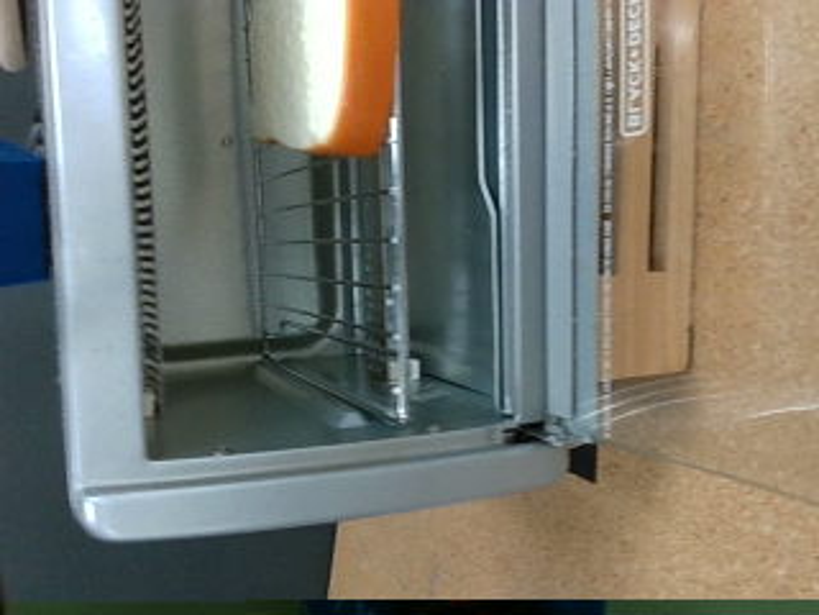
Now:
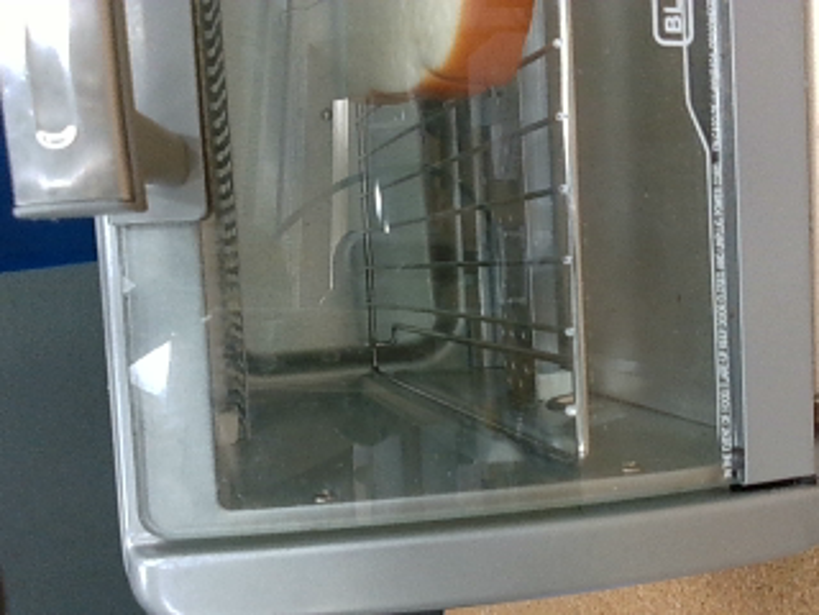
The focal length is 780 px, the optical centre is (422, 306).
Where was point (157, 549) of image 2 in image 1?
[100, 490]
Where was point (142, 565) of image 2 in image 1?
[88, 501]
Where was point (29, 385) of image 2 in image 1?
out of view
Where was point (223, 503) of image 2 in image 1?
[148, 456]
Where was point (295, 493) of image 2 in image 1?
[199, 450]
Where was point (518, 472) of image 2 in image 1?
[360, 433]
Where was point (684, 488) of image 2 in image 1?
[471, 442]
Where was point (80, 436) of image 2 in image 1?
out of view
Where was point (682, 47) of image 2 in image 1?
[477, 139]
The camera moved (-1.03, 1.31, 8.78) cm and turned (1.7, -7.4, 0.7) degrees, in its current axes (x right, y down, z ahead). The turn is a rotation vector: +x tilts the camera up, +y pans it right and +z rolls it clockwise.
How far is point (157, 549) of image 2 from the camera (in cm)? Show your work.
Match in image 1: (100, 490)
Lens distortion: small
With the camera's turn undone = (100, 490) rotated by (-1.7, 7.4, -0.7) degrees = (213, 509)
Shift in x = 213 − 157 = 56 px
Pixels from centre = 213 − 422 = -209 px
Depth = (focal length × move right − pixels from centre × move ahead) / shift = (780 × (-1.03) − (-209) × 8.78) / 56 = (-803.4 − (-1835.02)) / 56 = 1031.62 / 56 = 18.4 cm
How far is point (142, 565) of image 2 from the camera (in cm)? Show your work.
Match in image 1: (88, 501)
Lens distortion: small
With the camera's turn undone = (88, 501) rotated by (-1.7, 7.4, -0.7) degrees = (202, 520)
Shift in x = 202 − 142 = 60 px
Pixels from centre = 202 − 422 = -220 px
Depth = (focal length × move right − pixels from centre × move ahead) / shift = (780 × (-1.03) − (-220) × 8.78) / 60 = (-803.4 − (-1931.6)) / 60 = 1128.2 / 60 = 18.8 cm
